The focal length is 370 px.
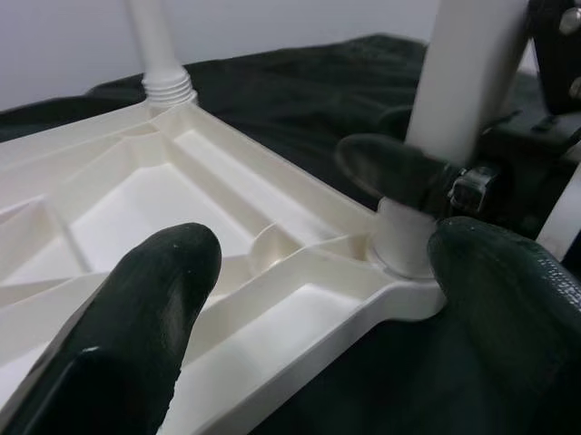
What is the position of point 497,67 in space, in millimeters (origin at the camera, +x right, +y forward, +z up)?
(78, 141, 57)

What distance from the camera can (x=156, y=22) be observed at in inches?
13.42

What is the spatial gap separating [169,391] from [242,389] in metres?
0.119

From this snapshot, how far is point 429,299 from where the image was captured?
21.0cm

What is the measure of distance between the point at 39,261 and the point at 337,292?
20.0 centimetres

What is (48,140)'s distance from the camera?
334mm

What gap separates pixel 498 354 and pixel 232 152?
287 millimetres

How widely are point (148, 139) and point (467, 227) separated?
32.7cm

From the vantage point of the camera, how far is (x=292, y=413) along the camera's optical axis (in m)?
0.183

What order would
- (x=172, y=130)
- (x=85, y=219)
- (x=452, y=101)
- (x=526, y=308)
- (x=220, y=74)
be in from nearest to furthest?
(x=526, y=308), (x=452, y=101), (x=85, y=219), (x=172, y=130), (x=220, y=74)

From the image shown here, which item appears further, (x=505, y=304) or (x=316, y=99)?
(x=316, y=99)

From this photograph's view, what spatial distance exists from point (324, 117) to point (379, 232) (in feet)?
0.735

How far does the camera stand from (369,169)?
0.174 metres

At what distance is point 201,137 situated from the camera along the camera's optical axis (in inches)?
13.94

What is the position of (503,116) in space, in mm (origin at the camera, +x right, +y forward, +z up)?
(89, 155, 41)

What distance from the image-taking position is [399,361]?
0.202 metres

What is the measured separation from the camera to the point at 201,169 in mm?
310

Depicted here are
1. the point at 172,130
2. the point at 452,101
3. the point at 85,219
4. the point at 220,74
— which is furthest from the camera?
the point at 220,74

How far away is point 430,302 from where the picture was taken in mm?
211

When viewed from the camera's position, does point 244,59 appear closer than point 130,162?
No

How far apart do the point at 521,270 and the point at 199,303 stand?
2.57 inches

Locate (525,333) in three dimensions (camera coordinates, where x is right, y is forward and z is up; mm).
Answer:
(41, 64, -21)

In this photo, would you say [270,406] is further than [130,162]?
No
